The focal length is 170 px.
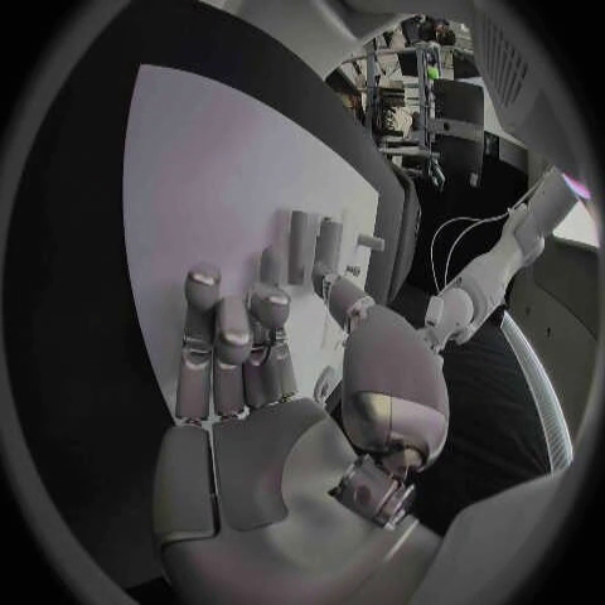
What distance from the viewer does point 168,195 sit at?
0.241 feet

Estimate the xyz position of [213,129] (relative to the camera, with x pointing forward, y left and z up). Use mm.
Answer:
(80, 55, 89)

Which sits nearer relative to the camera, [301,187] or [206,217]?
[206,217]

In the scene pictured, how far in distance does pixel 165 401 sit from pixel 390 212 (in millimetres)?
569

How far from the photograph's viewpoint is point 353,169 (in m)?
0.219

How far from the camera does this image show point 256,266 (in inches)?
5.44

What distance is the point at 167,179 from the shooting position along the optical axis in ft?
0.229

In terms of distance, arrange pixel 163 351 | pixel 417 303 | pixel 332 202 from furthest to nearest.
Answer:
1. pixel 417 303
2. pixel 332 202
3. pixel 163 351

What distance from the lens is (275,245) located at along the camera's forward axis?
14.8 centimetres

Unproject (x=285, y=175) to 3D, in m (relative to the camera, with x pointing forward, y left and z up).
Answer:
(0.134, 0.012, 0.089)

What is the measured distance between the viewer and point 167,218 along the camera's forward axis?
0.077 metres

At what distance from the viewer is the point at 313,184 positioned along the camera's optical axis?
16.4 cm

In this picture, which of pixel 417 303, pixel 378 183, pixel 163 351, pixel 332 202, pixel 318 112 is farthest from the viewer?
pixel 417 303

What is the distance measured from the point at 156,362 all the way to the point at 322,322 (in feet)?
0.694

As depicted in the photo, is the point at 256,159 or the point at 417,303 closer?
the point at 256,159

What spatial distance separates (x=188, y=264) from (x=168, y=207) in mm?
32

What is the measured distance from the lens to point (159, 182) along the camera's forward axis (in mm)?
67

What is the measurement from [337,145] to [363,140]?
3.88 inches

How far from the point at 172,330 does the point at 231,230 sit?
0.070 meters

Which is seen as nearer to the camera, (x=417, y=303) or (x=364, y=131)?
(x=364, y=131)

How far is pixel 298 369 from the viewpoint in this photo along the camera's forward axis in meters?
0.236

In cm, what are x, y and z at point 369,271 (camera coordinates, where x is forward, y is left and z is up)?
(38.8, -17.1, 5.7)

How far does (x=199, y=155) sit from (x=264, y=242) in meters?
0.074
